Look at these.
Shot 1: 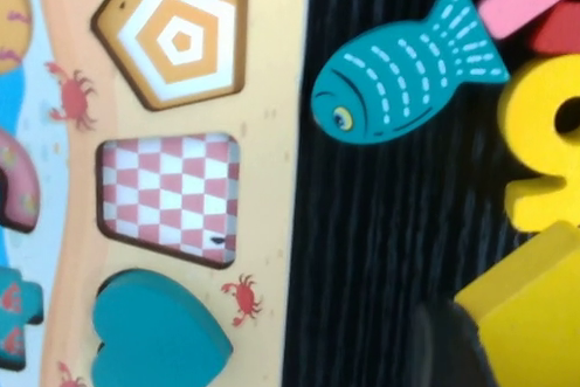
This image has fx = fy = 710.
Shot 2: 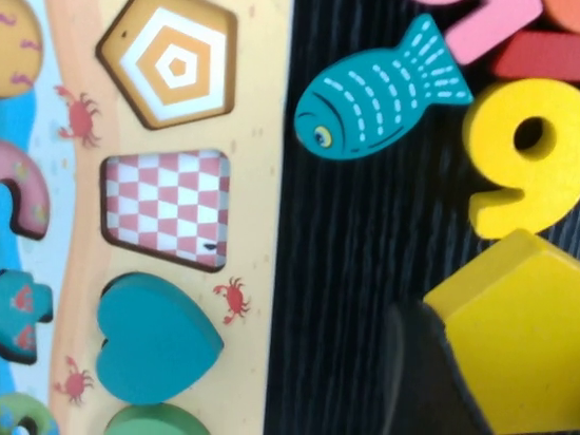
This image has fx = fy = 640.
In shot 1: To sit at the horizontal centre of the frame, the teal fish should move left.
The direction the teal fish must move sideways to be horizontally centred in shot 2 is left.
